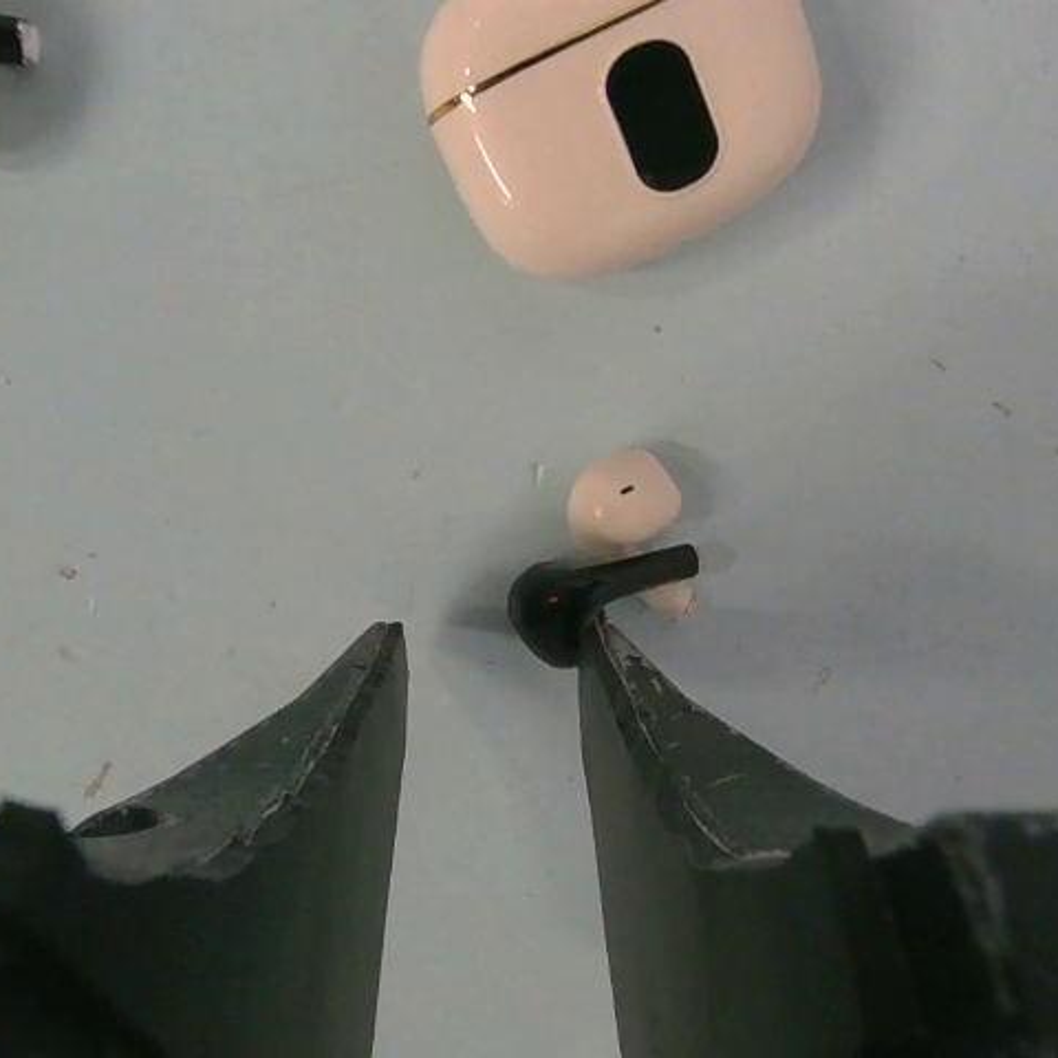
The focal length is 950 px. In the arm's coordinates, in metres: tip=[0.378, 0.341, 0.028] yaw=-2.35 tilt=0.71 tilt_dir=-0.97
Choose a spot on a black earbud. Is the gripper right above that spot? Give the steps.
Black earbud: at (560, 594)
Going straight down, the gripper lands at: (480, 620)
Gap right in the image ≈ 0.011 m
Gap up in the image ≈ 0.007 m
Image right, in the arm's axes = (cos(yaw), sin(yaw)) = (cos(-2.35), sin(-2.35)) = (-0.703, -0.711)
Image up, in the arm's axes = (-sin(yaw), cos(yaw)) = (0.711, -0.703)
Move = gap right * image right + gap up * image up = 0.011 * (-0.703, -0.711) + 0.007 * (0.711, -0.703) = (-0.003, -0.013) m
New position = tip + move = (0.378, 0.341) + (-0.003, -0.013) = (0.375, 0.328) m
Length of the move = sqrt((-0.003)^2 + (-0.013)^2) = 0.013 m
Lined up (within 0.02 m)? 0.013 < 0.02, so yes
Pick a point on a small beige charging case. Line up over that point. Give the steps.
Small beige charging case: at (620, 109)
Going straight down, the gripper lands at: (480, 620)
Gap right in the image ≈ 0.015 m
Gap up in the image ≈ 0.077 m
Image right, in the arm's axes = (cos(yaw), sin(yaw)) = (cos(-2.35), sin(-2.35)) = (-0.703, -0.711)
Image up, in the arm's axes = (-sin(yaw), cos(yaw)) = (0.711, -0.703)
Move = gap right * image right + gap up * image up = 0.015 * (-0.703, -0.711) + 0.077 * (0.711, -0.703) = (0.044, -0.065) m
New position = tip + move = (0.378, 0.341) + (0.044, -0.065) = (0.422, 0.276) m
Length of the move = sqrt(0.044^2 + (-0.065)^2) = 0.078 m
Lined up to begin with (within 0.02 m)? 0.078 >= 0.02, so no
